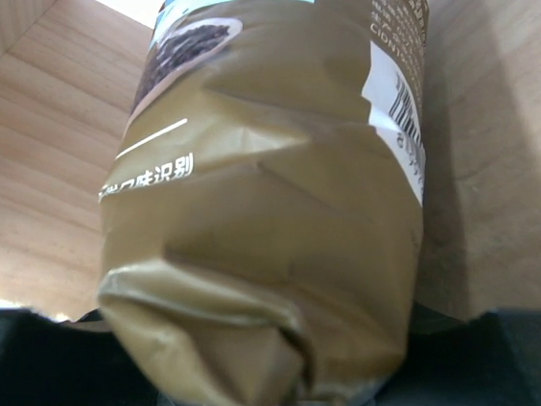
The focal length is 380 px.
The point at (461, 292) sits 10.1 centimetres from the camera.
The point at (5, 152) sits 18.6 centimetres from the camera.
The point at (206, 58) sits 8.6 centimetres from the camera.
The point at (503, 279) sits 9.0 centimetres from the camera.
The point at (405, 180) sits 8.0 centimetres from the camera.
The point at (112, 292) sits 6.1 centimetres from the camera.
